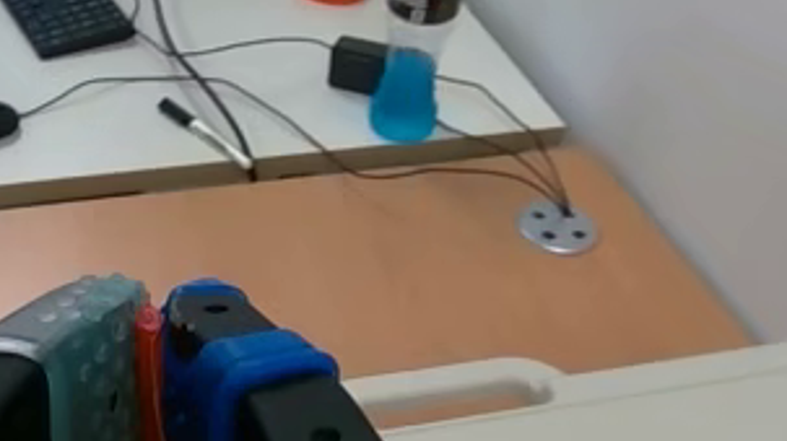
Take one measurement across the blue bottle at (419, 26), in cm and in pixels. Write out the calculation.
Real size ≈ 5.9 cm
Edges: (390, 21), (451, 33)
Apparent size = √((451 − 390)² + (33 − 21)²) = 62 px
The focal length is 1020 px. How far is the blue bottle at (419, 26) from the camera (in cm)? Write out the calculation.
Distance from the camera = focal length × real size / apparent size = 1020 × 5.9 / 62 = 97.1 cm
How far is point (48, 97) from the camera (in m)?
1.047
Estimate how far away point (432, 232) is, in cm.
94.0
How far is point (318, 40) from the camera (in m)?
1.159
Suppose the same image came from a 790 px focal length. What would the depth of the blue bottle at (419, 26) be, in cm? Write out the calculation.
Distance from the camera = focal length × real size / apparent size = 790 × 5.9 / 62 = 75.2 cm
